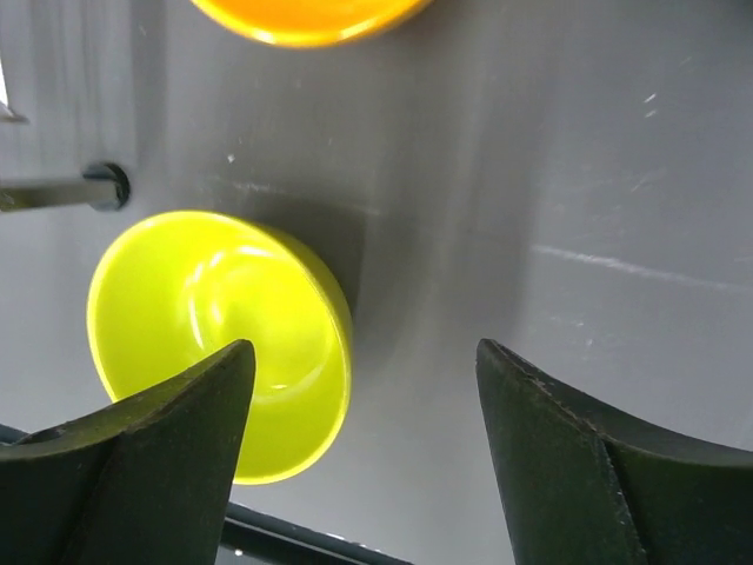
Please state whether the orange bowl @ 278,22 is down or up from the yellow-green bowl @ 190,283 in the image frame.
Up.
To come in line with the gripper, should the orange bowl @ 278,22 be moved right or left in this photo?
Right.
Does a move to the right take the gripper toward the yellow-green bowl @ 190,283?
No.
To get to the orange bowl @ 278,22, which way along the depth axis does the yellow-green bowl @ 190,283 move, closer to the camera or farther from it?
Closer.
